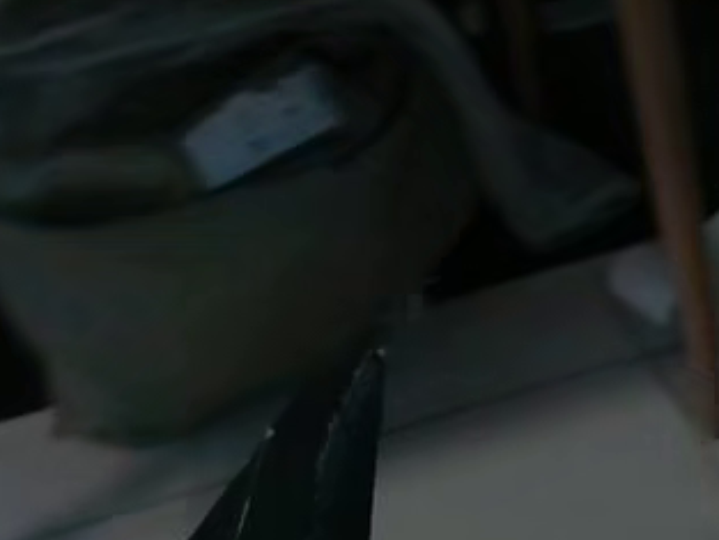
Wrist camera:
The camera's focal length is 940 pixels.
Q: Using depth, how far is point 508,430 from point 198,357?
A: 31.8 cm
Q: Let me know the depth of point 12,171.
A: 83.7 cm
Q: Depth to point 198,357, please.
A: 89.6 cm
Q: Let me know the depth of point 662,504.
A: 86.6 cm
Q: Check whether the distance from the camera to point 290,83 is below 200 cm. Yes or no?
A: yes
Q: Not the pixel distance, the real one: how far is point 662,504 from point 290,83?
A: 51.8 cm
